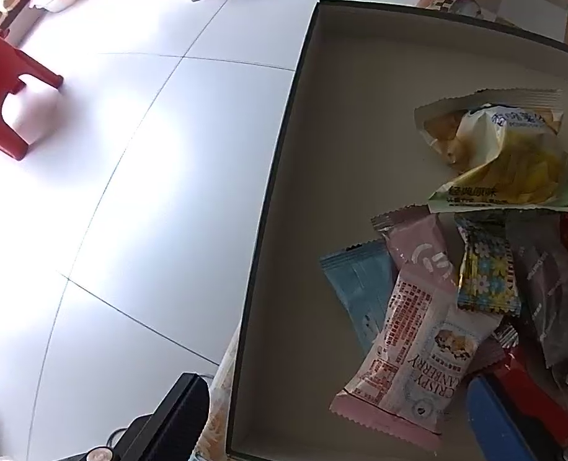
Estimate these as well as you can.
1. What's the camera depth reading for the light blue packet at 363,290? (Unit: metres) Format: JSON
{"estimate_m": 0.201}
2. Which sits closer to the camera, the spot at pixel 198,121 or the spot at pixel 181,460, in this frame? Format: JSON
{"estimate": "spot at pixel 181,460"}
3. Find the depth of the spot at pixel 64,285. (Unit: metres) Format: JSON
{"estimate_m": 1.037}
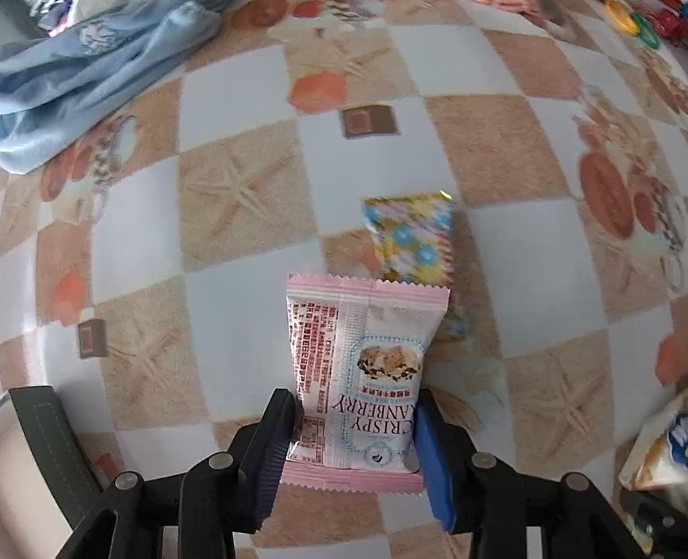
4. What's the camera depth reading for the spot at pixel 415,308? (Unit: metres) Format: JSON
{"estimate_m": 0.104}
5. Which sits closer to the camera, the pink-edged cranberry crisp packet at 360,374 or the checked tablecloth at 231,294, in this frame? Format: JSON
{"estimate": "pink-edged cranberry crisp packet"}
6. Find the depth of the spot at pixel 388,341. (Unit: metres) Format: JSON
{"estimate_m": 0.105}
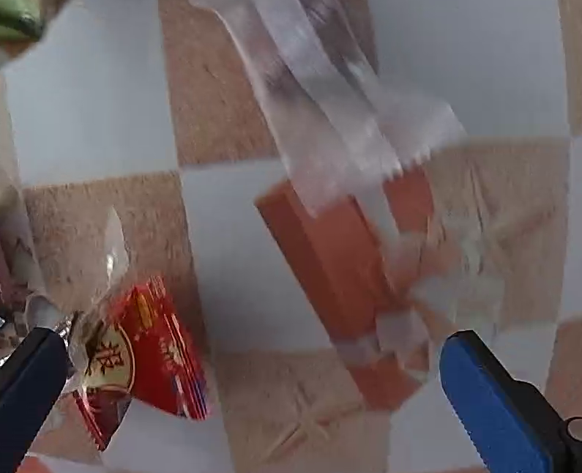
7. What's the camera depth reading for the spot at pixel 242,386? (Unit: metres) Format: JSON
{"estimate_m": 0.171}
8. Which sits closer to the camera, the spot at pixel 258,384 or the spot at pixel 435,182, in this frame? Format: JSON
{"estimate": "spot at pixel 435,182"}
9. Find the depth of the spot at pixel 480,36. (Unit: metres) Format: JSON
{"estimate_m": 0.123}
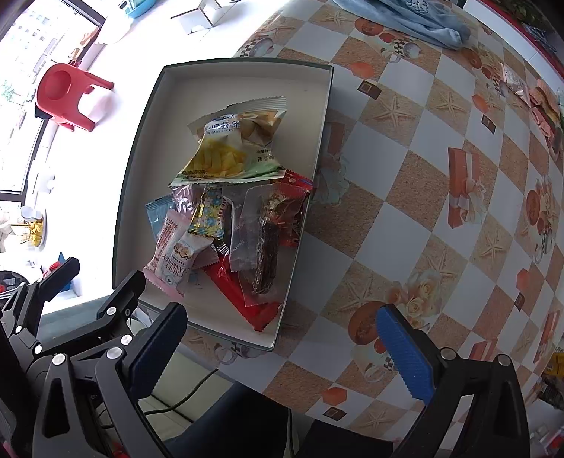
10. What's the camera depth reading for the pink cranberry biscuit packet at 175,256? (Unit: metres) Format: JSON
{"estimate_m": 0.214}
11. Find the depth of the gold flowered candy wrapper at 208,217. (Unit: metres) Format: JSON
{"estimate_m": 0.219}
